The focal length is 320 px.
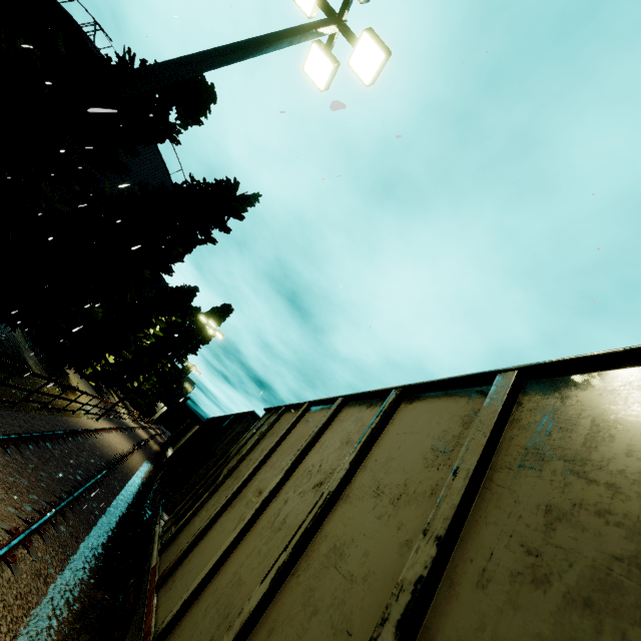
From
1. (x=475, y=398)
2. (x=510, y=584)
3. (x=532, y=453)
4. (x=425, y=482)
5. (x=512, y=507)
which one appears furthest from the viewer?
(x=475, y=398)

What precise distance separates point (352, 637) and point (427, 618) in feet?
1.39

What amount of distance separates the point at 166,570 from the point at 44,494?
5854 mm

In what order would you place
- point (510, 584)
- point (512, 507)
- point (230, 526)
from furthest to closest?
point (230, 526) > point (512, 507) > point (510, 584)

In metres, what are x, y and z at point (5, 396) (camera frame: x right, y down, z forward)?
(-10.86, 2.61, 11.05)

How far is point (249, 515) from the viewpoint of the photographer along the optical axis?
128 inches

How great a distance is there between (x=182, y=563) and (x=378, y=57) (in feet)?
28.9

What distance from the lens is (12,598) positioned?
14.4ft

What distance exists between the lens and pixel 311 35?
593 centimetres

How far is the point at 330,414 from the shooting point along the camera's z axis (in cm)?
389

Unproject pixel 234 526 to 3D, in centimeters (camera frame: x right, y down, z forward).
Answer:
(-94, 227, 353)

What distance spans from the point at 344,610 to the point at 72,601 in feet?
20.9

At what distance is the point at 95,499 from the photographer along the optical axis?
970 centimetres

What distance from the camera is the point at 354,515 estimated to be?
2195mm

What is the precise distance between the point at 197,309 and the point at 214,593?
34.0 metres

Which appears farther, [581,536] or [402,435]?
[402,435]

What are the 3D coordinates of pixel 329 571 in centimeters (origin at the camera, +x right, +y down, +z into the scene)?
(5, 153, 195)

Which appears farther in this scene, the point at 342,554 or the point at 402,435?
the point at 402,435

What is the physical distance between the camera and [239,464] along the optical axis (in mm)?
5410

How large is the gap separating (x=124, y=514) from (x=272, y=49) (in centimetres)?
1350

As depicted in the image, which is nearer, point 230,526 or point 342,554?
point 342,554

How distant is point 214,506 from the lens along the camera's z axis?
15.2 feet

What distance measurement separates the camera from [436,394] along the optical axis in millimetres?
2654
